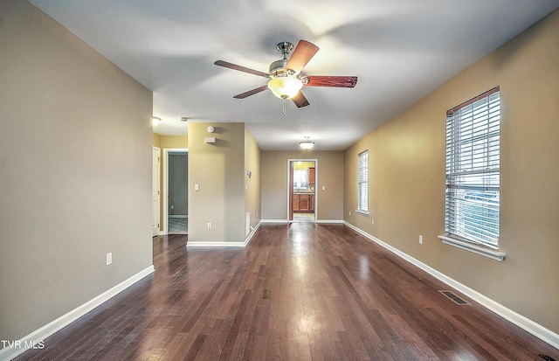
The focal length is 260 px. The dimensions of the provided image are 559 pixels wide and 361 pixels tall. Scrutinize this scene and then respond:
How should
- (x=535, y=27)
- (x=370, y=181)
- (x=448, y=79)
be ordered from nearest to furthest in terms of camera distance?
(x=535, y=27)
(x=448, y=79)
(x=370, y=181)

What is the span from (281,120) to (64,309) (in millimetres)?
3921

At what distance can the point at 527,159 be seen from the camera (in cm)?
211

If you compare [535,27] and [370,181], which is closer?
[535,27]

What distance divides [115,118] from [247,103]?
1.76m

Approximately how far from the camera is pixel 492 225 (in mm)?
2480

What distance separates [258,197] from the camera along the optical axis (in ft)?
26.0

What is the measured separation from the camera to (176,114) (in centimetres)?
452

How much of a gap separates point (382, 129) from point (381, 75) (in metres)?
2.53

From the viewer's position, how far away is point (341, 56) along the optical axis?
2.50 metres

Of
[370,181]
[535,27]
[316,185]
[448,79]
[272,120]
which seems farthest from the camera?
[316,185]

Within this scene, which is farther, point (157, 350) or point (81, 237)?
point (81, 237)

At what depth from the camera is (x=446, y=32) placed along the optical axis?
210cm

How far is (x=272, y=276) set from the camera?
3.32m

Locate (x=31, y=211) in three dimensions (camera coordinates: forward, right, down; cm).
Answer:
(187, -178, 22)

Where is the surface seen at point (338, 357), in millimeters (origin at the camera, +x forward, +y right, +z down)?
(1744, 396, 1185)

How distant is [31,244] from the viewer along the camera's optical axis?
186 centimetres

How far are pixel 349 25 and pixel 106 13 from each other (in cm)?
183

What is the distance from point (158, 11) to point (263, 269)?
3079 mm

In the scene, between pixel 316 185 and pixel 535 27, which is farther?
pixel 316 185

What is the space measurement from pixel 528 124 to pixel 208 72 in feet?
9.79

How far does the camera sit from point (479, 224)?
2.64 meters

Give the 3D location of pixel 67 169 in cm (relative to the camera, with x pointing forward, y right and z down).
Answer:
(218, -178, -10)
